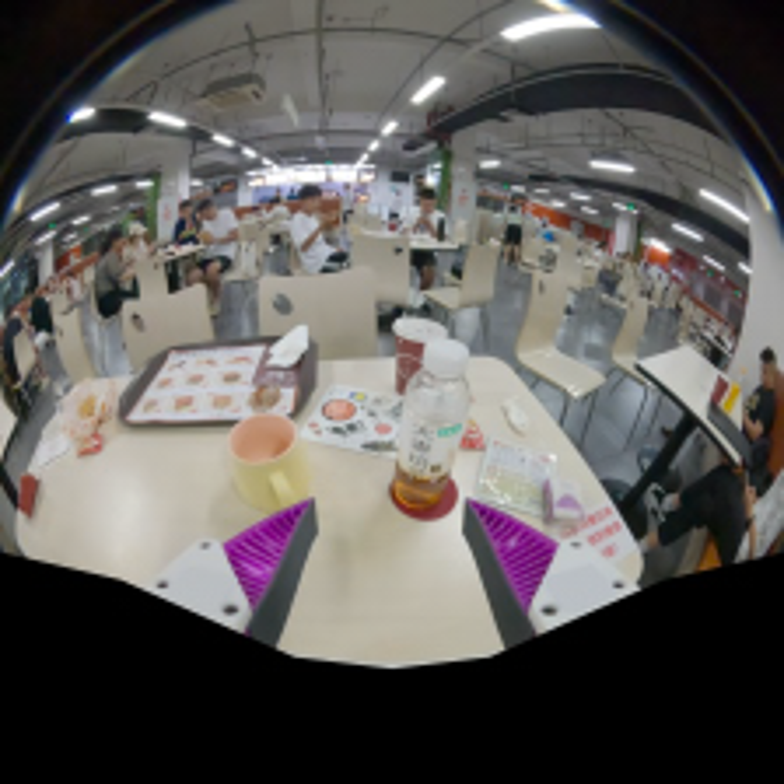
### Set the gripper width for the bottle at pixel (x=435, y=404): how wide is it? Report lengths in millimeters. Leave out the unit.
57

### What's the 3D distance the bottle at pixel (x=435, y=404) to the cup at pixel (x=271, y=470)? Report lengths in millimeters. Leave out the unit.
183

